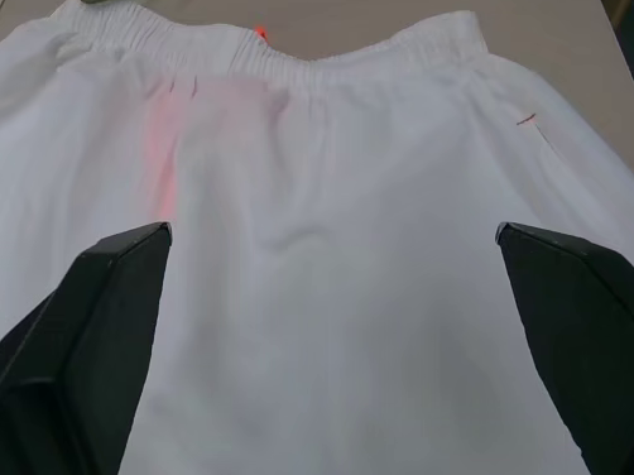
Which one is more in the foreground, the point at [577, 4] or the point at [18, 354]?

The point at [18, 354].

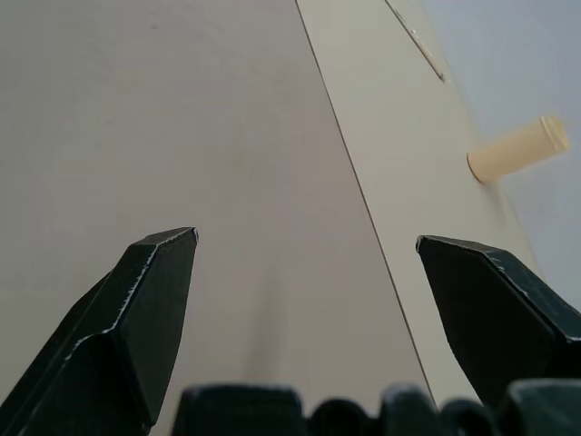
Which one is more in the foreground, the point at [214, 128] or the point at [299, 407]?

The point at [299, 407].

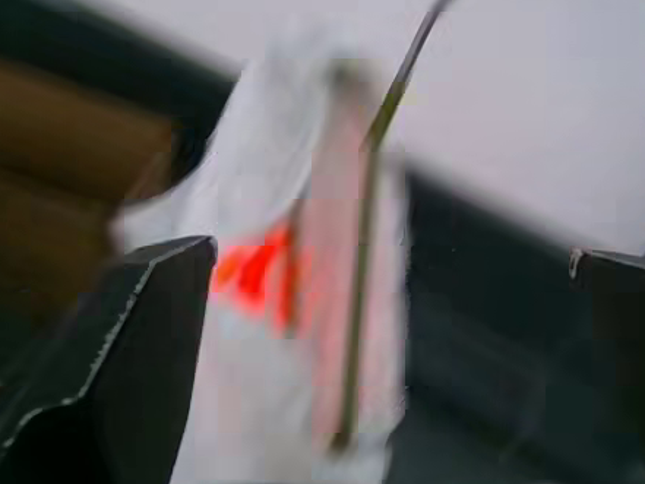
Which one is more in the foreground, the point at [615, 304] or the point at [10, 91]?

The point at [615, 304].

